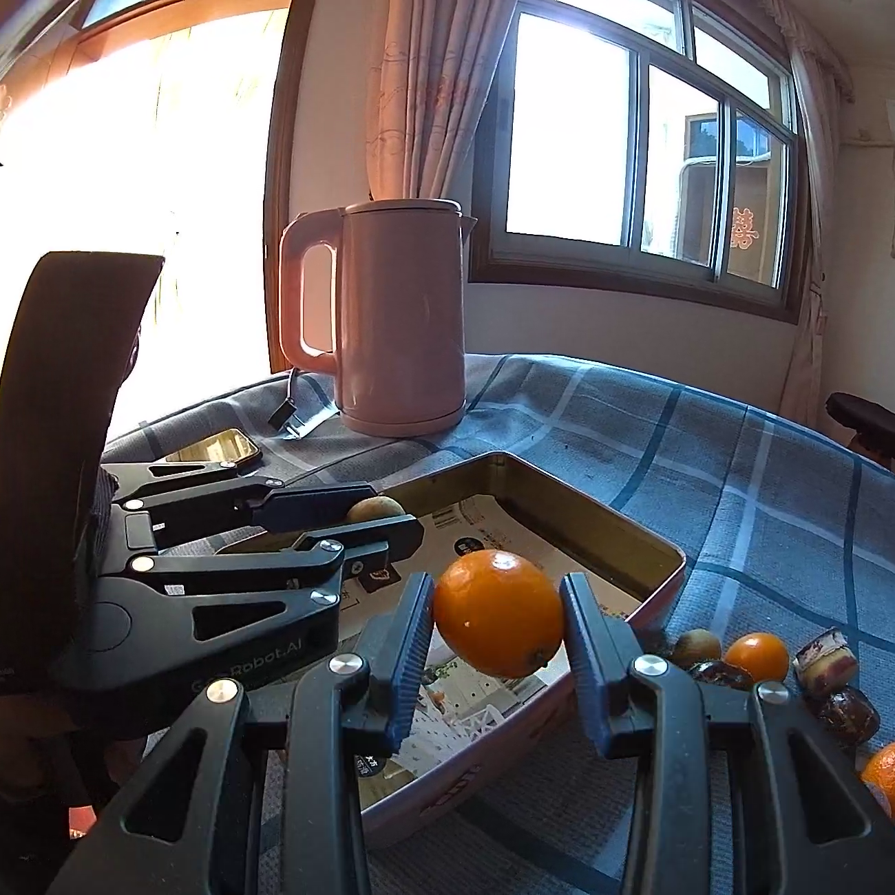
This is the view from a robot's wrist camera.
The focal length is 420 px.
Prompt: will need to grip the orange @ (x=497, y=623), how wide is it
A rough figure will do.
Response: 4 cm

